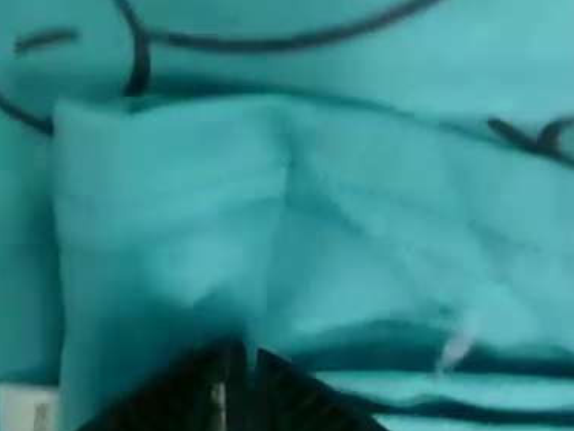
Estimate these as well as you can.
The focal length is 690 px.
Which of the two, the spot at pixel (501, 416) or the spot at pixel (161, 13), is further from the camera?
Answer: spot at pixel (501, 416)
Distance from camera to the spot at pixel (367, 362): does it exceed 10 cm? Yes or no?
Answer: Yes
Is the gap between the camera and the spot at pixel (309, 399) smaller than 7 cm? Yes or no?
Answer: No
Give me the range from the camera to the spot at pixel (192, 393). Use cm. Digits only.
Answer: 11.2
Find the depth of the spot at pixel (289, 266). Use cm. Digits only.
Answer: 12.7
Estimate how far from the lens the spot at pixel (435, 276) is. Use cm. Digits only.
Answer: 12.7
